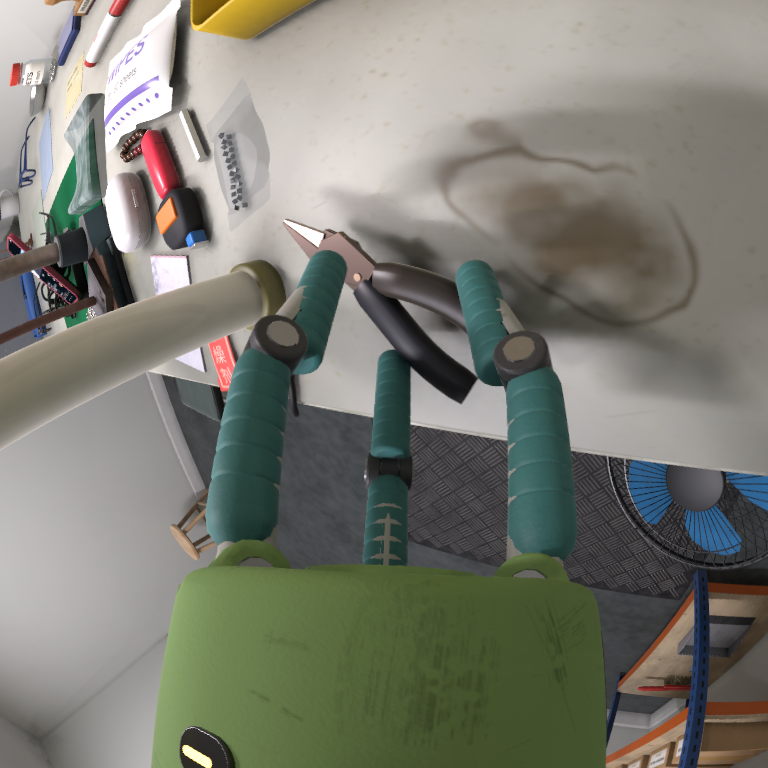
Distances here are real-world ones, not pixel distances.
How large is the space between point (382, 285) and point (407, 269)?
12 mm

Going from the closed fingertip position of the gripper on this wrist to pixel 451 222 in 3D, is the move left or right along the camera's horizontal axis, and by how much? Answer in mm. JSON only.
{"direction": "right", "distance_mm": 23}

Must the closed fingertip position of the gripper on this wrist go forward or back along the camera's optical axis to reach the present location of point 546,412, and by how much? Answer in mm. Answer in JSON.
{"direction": "back", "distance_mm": 56}

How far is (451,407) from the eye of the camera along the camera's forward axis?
0.18 metres

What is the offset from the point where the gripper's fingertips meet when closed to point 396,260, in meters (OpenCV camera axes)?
(0.001, -0.035, 0.035)

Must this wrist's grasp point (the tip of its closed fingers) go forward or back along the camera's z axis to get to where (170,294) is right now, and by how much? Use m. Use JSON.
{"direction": "forward", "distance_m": 0.031}

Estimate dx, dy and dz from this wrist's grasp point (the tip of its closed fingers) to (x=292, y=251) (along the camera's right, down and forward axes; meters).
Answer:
(-0.056, -0.052, 0.065)

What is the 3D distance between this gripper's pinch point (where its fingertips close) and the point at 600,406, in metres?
0.09

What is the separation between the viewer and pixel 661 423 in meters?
0.13

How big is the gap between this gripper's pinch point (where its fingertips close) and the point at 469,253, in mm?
47

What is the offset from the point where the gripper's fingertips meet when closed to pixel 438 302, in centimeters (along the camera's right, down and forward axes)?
(1.5, -0.8, 0.2)

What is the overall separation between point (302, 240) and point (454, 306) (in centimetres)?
7.6

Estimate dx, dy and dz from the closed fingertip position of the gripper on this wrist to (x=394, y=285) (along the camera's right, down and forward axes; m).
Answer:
(-0.001, -0.016, 0.009)

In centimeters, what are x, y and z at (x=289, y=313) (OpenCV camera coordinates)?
(-2.5, -1.8, 9.4)

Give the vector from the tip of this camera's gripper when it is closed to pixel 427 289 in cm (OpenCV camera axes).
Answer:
(1.1, -1.3, 0.2)

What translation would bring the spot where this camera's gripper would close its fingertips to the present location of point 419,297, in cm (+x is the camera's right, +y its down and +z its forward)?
(0.8, -1.0, 0.6)

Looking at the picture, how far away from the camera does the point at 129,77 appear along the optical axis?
17.3 centimetres

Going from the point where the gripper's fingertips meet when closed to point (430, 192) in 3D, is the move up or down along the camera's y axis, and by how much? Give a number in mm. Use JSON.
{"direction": "up", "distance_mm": 59}

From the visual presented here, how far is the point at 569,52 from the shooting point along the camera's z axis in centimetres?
8.6
